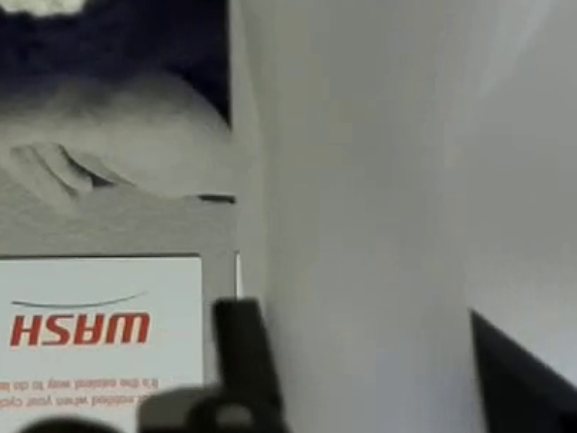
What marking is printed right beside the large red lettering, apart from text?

A thin, dark curved line

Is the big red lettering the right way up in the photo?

No, the big red lettering appears upside down.

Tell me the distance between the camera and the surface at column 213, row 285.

about 83.3 centimetres

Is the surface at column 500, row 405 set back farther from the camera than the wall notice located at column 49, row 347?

no

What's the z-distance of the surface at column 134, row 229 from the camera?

about 82.7 centimetres

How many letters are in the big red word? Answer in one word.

Four

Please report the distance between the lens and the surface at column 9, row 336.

about 81.0 centimetres

